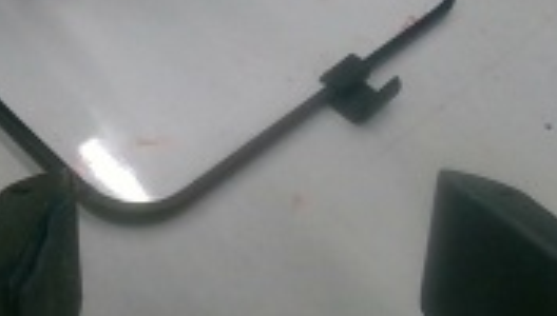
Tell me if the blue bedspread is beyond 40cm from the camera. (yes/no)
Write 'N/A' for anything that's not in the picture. N/A
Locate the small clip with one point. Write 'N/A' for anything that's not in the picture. <359, 90>
